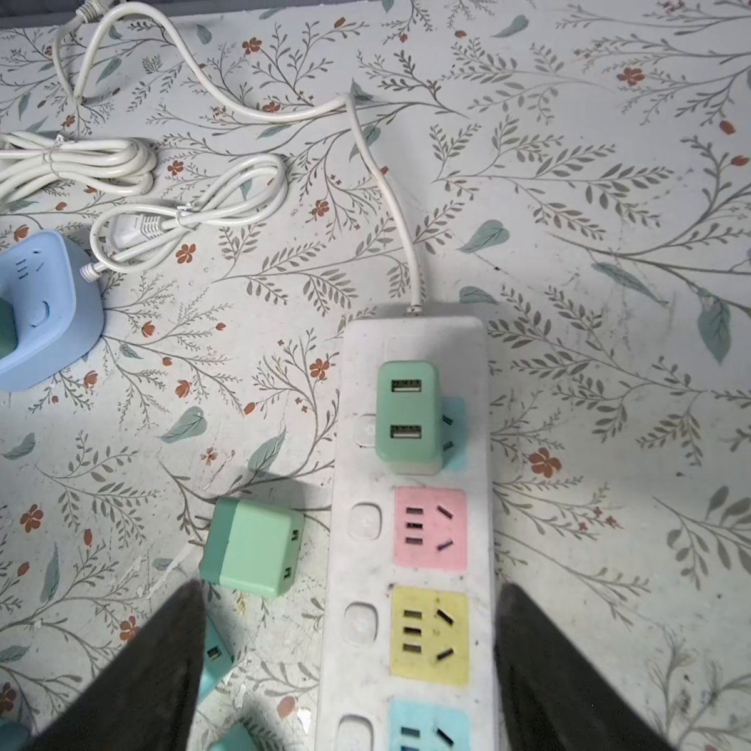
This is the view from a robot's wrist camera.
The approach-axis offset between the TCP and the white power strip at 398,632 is 57 mm.
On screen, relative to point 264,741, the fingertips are higher.
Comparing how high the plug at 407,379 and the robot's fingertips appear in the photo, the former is higher.
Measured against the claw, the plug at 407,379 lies right.
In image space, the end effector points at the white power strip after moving down.
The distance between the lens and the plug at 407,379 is 176 mm.
